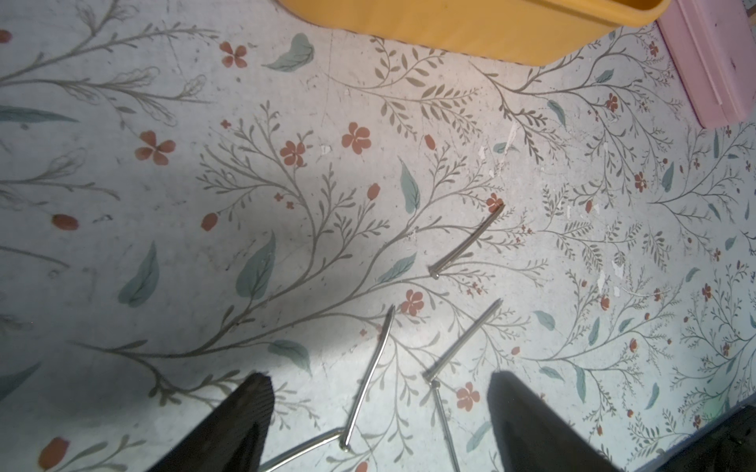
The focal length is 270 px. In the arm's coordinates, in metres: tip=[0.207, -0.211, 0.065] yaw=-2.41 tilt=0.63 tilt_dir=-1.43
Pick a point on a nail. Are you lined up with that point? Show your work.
Nail: at (390, 317)
Spot straight below the gripper: (341, 339)
Error right in the image ≈ 0.028 m
Error up in the image ≈ 0.009 m
Image right, in the arm's axes = (cos(yaw), sin(yaw)) = (cos(-2.41), sin(-2.41)) = (-0.744, -0.668)
Image up, in the arm's axes = (-sin(yaw), cos(yaw)) = (0.668, -0.744)
Move = error right × image right + error up × image up = 0.028 × (-0.744, -0.668) + 0.009 × (0.668, -0.744) = (-0.015, -0.025) m
Goal = tip + move = (0.207, -0.211) + (-0.015, -0.025) = (0.192, -0.236) m
Distance to move = √((-0.015)² + (-0.025)²) = 0.029 m
Lined up (within 0.02 m)? 0.029 ≥ 0.02, so no
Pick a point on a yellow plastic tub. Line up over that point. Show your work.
Yellow plastic tub: at (526, 32)
Spot straight below the gripper: (341, 339)
Error right in the image ≈ 0.095 m
Error up in the image ≈ 0.159 m
Image right, in the arm's axes = (cos(yaw), sin(yaw)) = (cos(-2.41), sin(-2.41)) = (-0.744, -0.668)
Image up, in the arm's axes = (-sin(yaw), cos(yaw)) = (0.668, -0.744)
Move = error right × image right + error up × image up = 0.095 × (-0.744, -0.668) + 0.159 × (0.668, -0.744) = (0.036, -0.182) m
Goal = tip + move = (0.207, -0.211) + (0.036, -0.182) = (0.243, -0.393) m
Distance to move = √(0.036² + (-0.182)²) = 0.186 m
Lined up before the move (within 0.02 m)? 0.186 ≥ 0.02, so no
